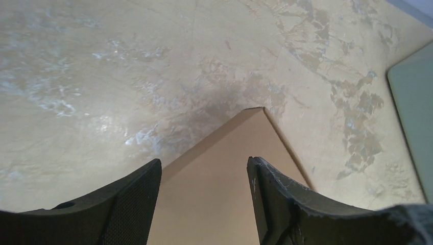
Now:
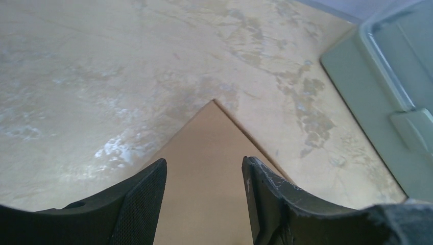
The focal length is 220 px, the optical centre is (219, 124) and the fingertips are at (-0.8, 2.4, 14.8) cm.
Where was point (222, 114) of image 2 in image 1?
[265, 119]
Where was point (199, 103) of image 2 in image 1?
[242, 103]
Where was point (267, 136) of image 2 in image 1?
[307, 150]
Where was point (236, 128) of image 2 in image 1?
[276, 137]
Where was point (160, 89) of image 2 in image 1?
[204, 81]
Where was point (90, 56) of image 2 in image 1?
[135, 32]
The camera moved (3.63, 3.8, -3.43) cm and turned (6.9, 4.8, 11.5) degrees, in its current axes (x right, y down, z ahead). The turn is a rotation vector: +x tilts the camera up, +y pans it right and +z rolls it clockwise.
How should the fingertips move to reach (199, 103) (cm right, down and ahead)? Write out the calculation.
In image 1: (242, 103)
Lens distortion: small
Corrected for the turn = (242, 103) rotated by (-6.9, -4.8, -11.5) degrees = (222, 127)
Parallax in y = 127 - 103 = 24 px
Pixels from centre = 127 - 124 = 3 px
Depth = (focal length · move down - pixels from centre · move ahead) / parallax = (220 · 3.8 - 3 · (-3.43)) / 24 = (836 - (-10.29)) / 24 = 846.29 / 24 = 35.3 cm
Right of the camera = (x - centre x) · depth / focal length = (199 - 219) · 35.3 / 220 = -3.2 cm
Down from the camera = (y - centre y) · depth / focal length = (103 - 124) · 35.3 / 220 = -3.4 cm
Offset = (right, down, depth) - fingertips = (-3.2, -3.4, 35.3) - (-0.8, 2.4, 14.8) = (-2.4, -5.8, 20.5) cm
Is that point where the fingertips would close? no
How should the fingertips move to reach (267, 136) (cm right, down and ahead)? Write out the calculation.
In image 1: (307, 150)
Lens distortion: small
Corrected for the turn = (307, 150) rotated by (-6.9, -4.8, -11.5) degrees = (294, 160)
Parallax in x = 294 - 267 = 27 px
Pixels from centre = 294 - 219 = 75 px
Depth = (focal length · move right - pixels from centre · move ahead) / parallax = (220 · 3.63 - 75 · (-3.43)) / 27 = (798.6 - (-257.25)) / 27 = 1055.85 / 27 = 39.1 cm
Right of the camera = (x - centre x) · depth / focal length = (267 - 219) · 39.1 / 220 = 8.5 cm
Down from the camera = (y - centre y) · depth / focal length = (136 - 124) · 39.1 / 220 = 2.1 cm
Offset = (right, down, depth) - fingertips = (8.5, 2.1, 39.1) - (-0.8, 2.4, 14.8) = (9.3, -0.3, 24.3) cm
Is that point where the fingertips would close? no
